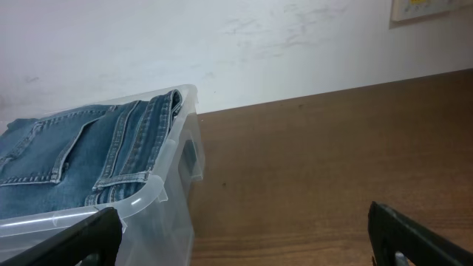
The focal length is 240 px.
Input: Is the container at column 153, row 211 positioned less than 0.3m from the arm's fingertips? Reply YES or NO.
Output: YES
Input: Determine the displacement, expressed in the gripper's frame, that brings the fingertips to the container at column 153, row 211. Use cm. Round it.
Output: left 7cm / down 7cm / forward 8cm
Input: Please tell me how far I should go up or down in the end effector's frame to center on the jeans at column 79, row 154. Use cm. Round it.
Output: down 6cm
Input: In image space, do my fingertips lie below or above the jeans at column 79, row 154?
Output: below
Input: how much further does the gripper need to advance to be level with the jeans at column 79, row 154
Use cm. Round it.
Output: around 16cm
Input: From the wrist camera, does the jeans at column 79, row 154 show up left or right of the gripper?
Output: left
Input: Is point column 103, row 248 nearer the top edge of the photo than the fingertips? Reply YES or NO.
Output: NO
